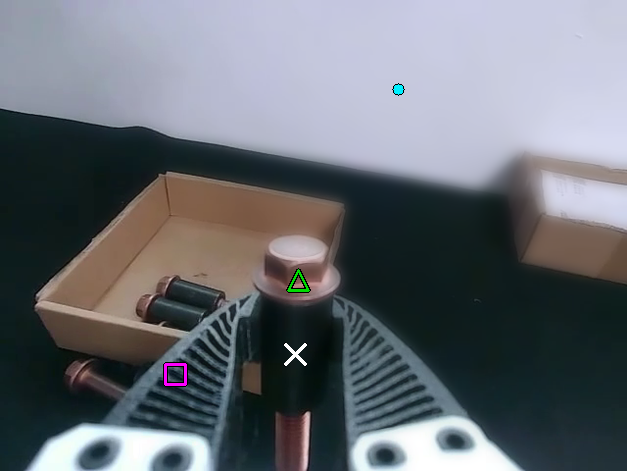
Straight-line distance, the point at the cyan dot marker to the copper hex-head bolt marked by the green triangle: 353 mm.
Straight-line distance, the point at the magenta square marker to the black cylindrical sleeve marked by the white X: 35 mm.
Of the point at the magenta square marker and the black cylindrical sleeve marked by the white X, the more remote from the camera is the black cylindrical sleeve marked by the white X.
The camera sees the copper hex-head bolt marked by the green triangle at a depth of 113 mm.
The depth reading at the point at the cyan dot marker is 423 mm.
